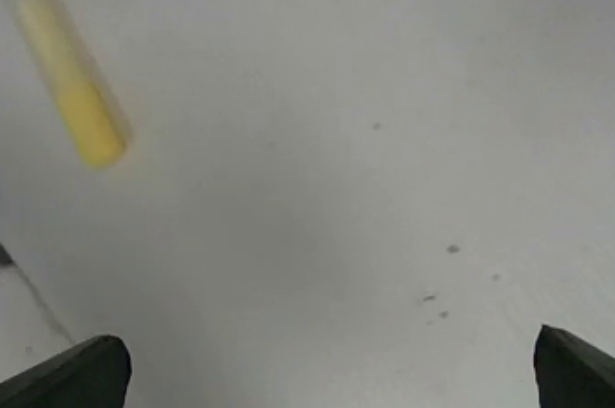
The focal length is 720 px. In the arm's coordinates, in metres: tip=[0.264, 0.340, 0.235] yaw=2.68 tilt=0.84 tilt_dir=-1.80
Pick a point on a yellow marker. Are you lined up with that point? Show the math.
Yellow marker: at (87, 109)
Spot straight below the gripper: (453, 269)
Gap right in the image ≈ -0.190 m
Gap up in the image ≈ 0.085 m
Image right, in the arm's axes = (cos(yaw), sin(yaw)) = (cos(2.68), sin(2.68)) = (-0.895, 0.445)
Image up, in the arm's axes = (-sin(yaw), cos(yaw)) = (-0.445, -0.895)
Move = gap right × image right + gap up × image up = -0.190 × (-0.895, 0.445) + 0.085 × (-0.445, -0.895) = (0.132, -0.161) m
Goal = tip + move = (0.264, 0.340) + (0.132, -0.161) = (0.396, 0.179) m
Distance to move = √(0.132² + (-0.161)²) = 0.208 m
Lined up (within 0.02 m)? 0.208 ≥ 0.02, so no
